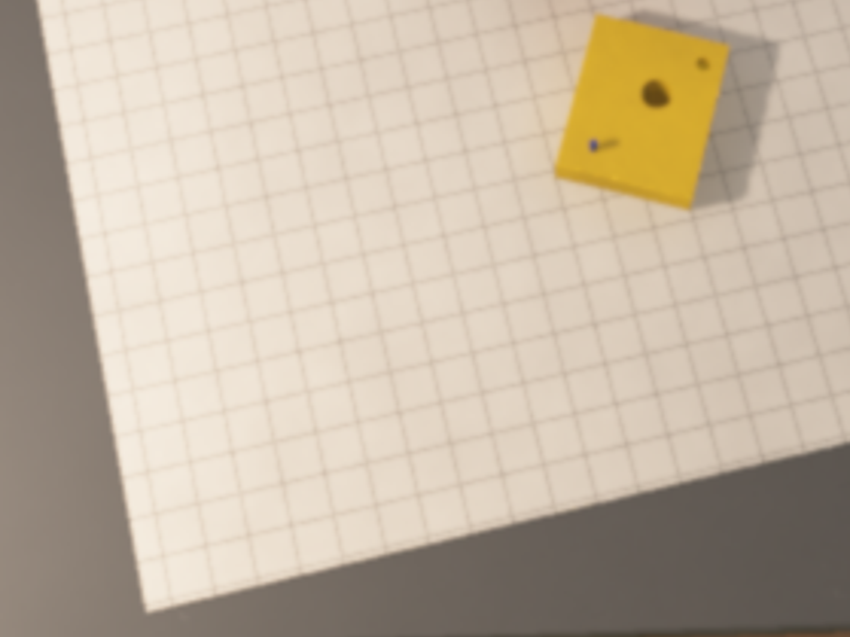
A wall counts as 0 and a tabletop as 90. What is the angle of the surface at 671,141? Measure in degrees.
About 90 deg.
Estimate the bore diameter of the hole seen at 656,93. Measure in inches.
About 0.6 in.
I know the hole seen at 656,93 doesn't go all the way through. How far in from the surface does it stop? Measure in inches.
About 0.6 in.
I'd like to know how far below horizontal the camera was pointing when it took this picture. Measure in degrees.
About 75 deg.
